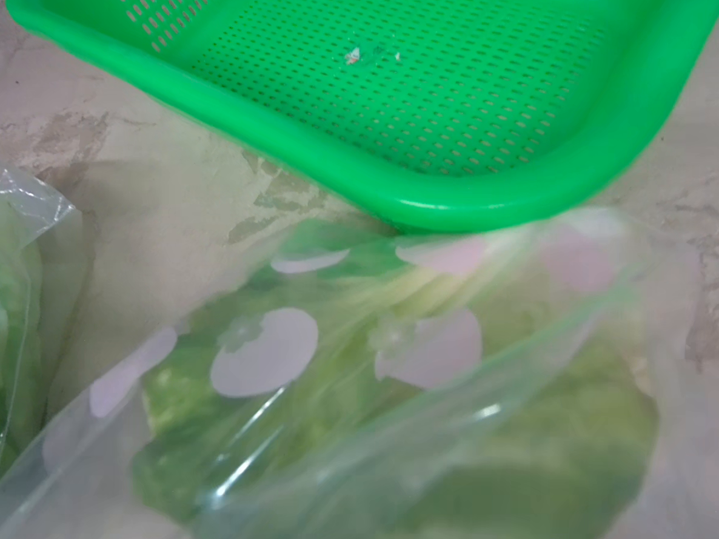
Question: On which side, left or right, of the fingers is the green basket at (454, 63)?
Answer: Right

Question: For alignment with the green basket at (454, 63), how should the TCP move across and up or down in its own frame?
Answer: 5.6 cm to the right, 8.3 cm up

